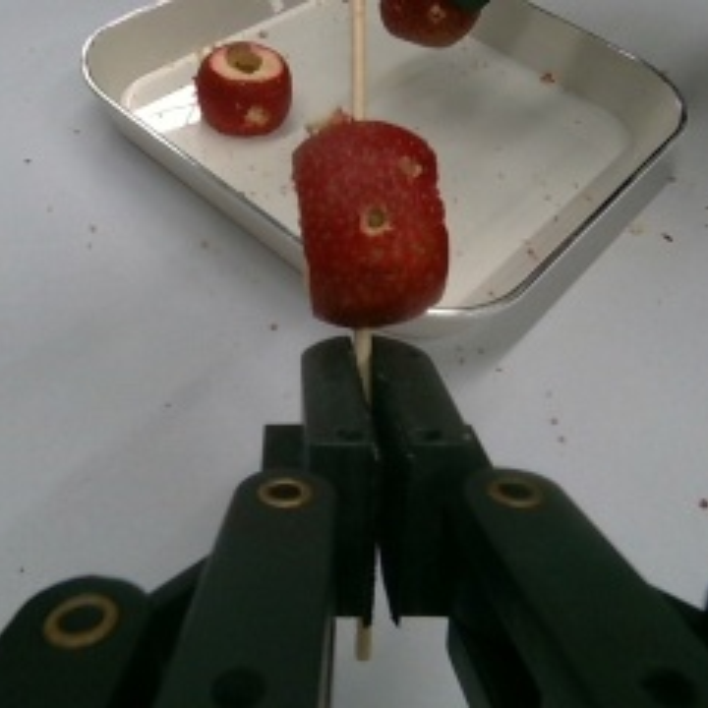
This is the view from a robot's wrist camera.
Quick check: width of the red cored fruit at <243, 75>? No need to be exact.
About 3cm.
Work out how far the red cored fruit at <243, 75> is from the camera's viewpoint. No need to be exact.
About 18cm.
